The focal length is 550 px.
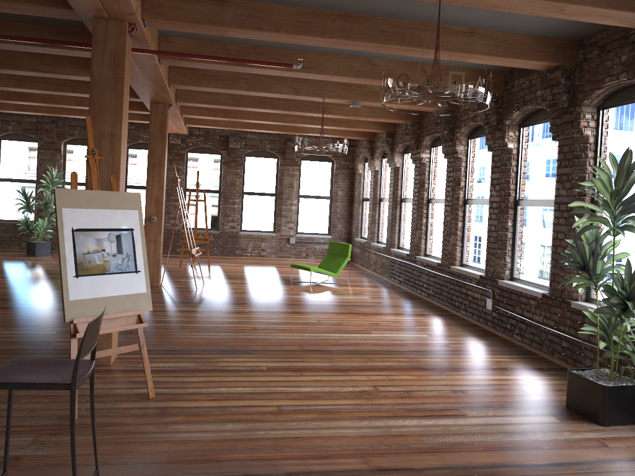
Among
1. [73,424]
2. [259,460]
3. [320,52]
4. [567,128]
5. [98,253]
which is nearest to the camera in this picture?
[73,424]

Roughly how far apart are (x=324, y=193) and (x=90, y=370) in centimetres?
1238

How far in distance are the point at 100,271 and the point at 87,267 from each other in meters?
0.10

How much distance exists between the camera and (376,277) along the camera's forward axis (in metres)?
11.9

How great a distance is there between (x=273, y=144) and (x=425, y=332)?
8504mm

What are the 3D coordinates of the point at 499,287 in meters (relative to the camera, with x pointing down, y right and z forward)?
(0.96, 2.34, 7.07)

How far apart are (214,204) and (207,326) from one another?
7990 millimetres

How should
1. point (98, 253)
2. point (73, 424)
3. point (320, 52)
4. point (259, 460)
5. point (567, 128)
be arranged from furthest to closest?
point (320, 52), point (567, 128), point (98, 253), point (259, 460), point (73, 424)

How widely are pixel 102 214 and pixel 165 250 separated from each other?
33.1 feet

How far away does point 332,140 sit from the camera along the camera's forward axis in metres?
7.93

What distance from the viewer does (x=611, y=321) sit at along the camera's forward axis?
4504 millimetres

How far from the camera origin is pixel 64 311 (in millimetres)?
3802

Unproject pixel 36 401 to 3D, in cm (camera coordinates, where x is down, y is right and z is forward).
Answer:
(138, -205, 401)

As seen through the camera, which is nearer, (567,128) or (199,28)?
(199,28)

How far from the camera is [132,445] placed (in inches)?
134

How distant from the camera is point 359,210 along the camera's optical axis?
1433 cm

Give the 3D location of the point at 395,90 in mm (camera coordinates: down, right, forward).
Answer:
(-846, 541, 3791)

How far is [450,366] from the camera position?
548cm

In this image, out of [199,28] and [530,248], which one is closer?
[199,28]

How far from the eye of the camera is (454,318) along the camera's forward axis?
7927mm

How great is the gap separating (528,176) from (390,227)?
486 cm

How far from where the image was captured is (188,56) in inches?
227
